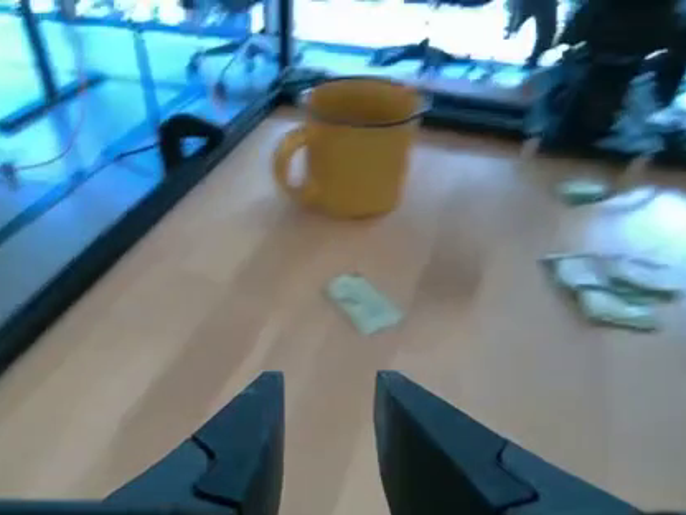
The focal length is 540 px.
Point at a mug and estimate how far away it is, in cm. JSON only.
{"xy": [355, 134], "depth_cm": 44.2}
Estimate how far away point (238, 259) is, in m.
0.46
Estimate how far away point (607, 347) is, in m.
0.38
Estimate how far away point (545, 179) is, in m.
0.55
